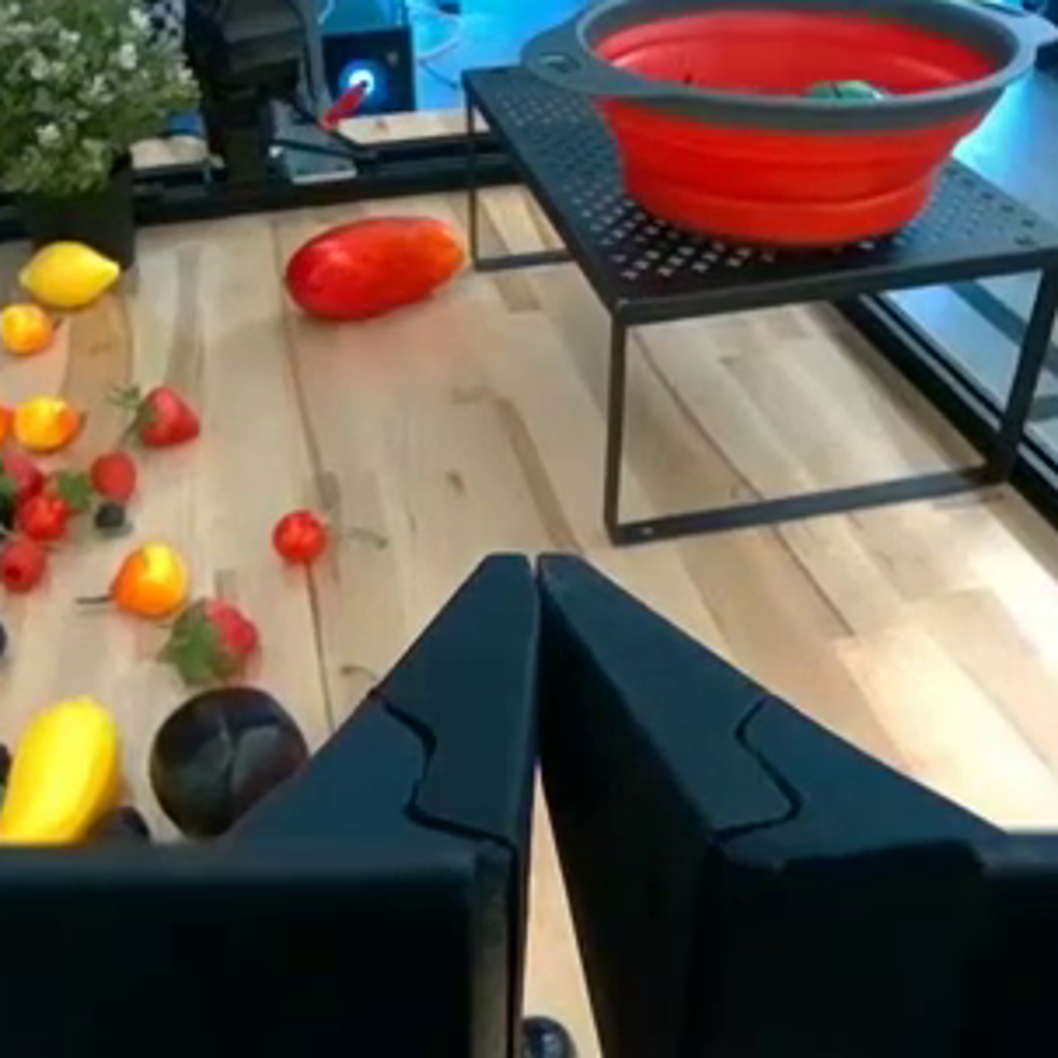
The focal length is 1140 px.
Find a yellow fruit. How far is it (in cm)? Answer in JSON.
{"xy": [57, 797], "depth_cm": 40.4}
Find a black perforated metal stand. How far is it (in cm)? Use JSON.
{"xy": [665, 274], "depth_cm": 48.8}
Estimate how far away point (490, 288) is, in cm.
76.9
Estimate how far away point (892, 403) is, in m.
0.640
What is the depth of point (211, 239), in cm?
84.9
